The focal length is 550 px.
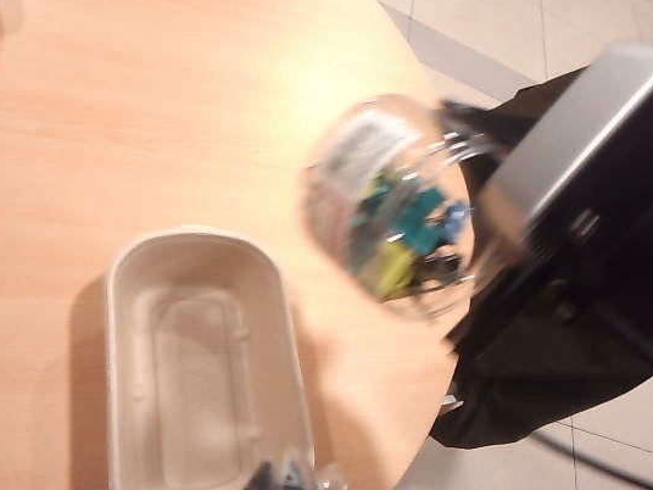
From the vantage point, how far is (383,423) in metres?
0.41

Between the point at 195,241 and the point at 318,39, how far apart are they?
0.30 metres

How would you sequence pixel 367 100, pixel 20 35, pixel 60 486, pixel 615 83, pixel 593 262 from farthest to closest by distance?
pixel 367 100 → pixel 20 35 → pixel 60 486 → pixel 593 262 → pixel 615 83

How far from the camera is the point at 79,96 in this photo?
43.3 cm

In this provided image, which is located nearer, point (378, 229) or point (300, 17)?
point (378, 229)

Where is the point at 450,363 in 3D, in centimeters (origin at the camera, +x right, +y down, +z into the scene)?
(10.4, 10.0, 46.1)

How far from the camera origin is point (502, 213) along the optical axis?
16.9 cm

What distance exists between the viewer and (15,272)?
357mm

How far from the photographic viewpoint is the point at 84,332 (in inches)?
14.05

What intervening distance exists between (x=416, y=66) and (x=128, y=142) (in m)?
0.34

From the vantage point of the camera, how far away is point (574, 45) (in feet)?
7.87

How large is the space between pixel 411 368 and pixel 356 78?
30.1 centimetres

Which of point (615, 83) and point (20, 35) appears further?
point (20, 35)

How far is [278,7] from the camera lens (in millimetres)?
571

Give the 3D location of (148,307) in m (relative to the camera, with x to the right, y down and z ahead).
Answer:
(-0.121, 0.043, 0.376)

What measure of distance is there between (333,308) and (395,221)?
20.1 centimetres

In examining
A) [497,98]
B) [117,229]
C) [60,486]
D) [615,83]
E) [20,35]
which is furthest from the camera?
[497,98]

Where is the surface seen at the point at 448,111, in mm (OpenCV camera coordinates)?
(59, -64, 269)

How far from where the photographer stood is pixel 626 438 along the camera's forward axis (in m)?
1.61

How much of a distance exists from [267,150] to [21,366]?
0.831ft

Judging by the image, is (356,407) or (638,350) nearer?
(638,350)

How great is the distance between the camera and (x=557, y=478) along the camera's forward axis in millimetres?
1455
